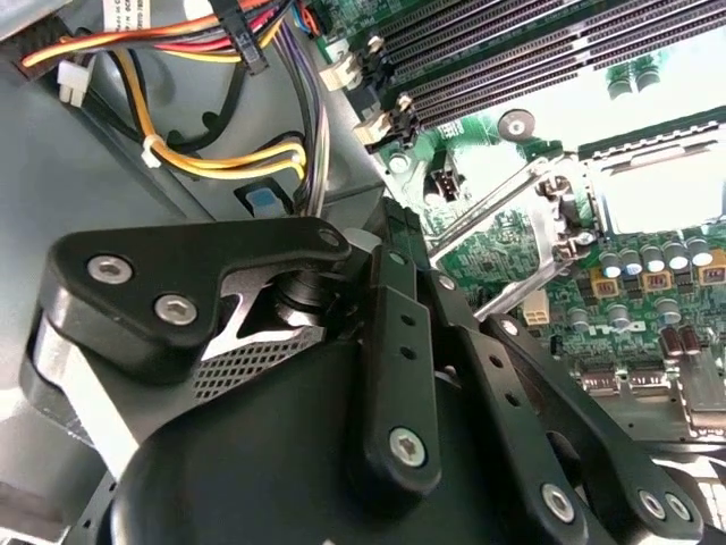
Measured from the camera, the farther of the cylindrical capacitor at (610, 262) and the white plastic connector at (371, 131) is the cylindrical capacitor.
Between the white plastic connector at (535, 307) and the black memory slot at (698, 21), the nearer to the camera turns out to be the black memory slot.
